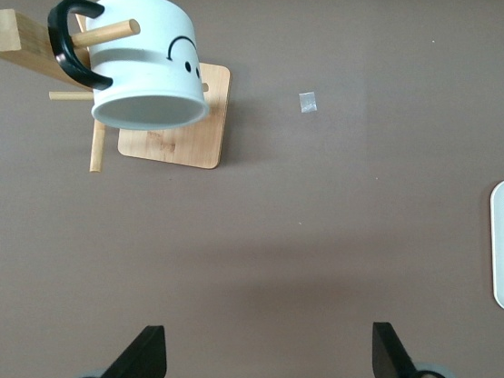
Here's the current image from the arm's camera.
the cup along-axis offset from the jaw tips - 116 millimeters
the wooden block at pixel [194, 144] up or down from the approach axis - up
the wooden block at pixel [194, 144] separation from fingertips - 442 millimeters
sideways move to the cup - left 104 millimeters
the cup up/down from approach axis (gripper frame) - up 143 millimeters
